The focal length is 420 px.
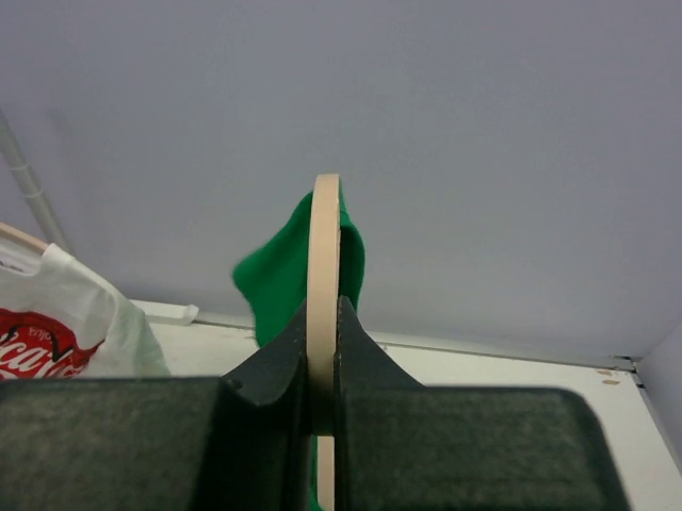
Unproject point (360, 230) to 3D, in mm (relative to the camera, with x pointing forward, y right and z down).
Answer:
(622, 19, -42)

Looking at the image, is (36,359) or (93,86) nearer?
(93,86)

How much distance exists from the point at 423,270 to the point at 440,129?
0.239m

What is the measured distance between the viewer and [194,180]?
0.580 metres

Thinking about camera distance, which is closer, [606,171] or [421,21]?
[421,21]

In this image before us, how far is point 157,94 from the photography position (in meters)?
0.501

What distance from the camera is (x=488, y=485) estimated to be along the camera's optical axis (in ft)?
0.109

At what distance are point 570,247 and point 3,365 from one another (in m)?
0.812

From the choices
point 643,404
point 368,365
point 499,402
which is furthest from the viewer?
point 643,404

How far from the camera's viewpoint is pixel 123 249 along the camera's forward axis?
678 mm

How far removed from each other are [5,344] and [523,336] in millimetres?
816

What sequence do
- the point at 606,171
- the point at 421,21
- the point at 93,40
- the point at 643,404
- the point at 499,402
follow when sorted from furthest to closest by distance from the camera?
the point at 643,404 > the point at 606,171 > the point at 93,40 > the point at 421,21 > the point at 499,402

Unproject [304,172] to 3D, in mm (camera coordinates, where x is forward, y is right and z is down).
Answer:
(561, -59, -116)

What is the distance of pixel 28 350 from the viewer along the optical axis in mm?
561

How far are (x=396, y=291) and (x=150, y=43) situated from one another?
0.488 m

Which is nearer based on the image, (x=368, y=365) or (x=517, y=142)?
(x=368, y=365)

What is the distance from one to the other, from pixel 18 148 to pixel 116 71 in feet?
0.529

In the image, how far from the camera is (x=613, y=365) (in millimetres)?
763

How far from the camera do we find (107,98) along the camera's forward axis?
1.667 ft

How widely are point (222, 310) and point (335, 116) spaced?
1.406 feet

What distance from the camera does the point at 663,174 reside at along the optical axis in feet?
1.732

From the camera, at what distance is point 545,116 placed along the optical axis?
1.603 feet

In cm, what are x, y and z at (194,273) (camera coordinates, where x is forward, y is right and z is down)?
(70.3, -26.0, 2.4)
